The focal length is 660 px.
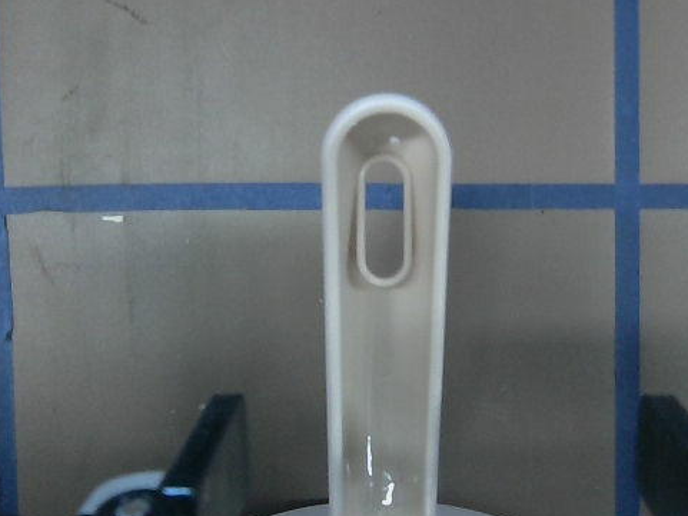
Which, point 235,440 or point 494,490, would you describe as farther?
point 494,490

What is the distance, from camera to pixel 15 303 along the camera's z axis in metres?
0.253

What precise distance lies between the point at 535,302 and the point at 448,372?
0.042 metres

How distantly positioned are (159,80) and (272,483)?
0.512 ft

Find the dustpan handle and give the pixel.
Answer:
(385, 346)

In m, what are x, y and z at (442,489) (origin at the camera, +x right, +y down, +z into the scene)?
(0.037, 0.088, 0.248)

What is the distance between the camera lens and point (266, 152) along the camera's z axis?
0.250 metres

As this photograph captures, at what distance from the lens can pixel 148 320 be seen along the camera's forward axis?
0.251 meters

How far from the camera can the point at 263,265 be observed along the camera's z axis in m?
0.250

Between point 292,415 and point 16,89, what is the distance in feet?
0.518

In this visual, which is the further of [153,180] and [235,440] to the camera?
[153,180]

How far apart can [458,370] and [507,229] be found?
57 millimetres

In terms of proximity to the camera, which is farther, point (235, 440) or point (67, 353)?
point (67, 353)

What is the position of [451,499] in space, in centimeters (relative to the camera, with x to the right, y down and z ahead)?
(4.1, 9.1, 24.8)

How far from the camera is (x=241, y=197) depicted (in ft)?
0.819

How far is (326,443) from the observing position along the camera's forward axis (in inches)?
9.80

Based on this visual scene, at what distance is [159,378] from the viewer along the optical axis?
25.1 centimetres

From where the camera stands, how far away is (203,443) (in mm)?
123
